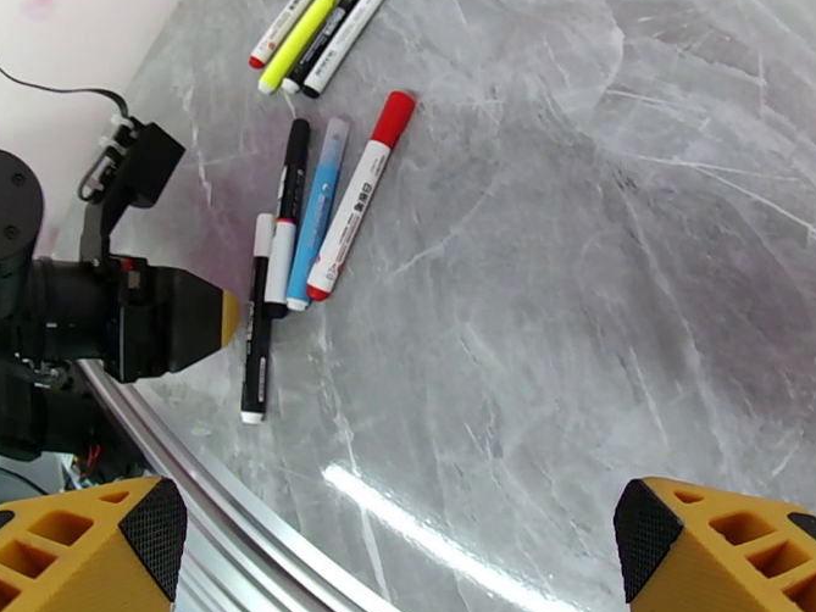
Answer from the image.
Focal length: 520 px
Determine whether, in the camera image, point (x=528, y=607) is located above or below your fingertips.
Point (x=528, y=607) appears below the fingertips in the camera image.

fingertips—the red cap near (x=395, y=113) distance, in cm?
That's about 27.8 cm.

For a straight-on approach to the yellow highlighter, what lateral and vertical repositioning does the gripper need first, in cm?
7.1 cm left and 8.6 cm up, roughly.

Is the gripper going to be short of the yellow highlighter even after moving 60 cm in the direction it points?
no

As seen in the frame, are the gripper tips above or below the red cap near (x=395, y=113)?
In the frame, the gripper tips are below the red cap near (x=395, y=113).

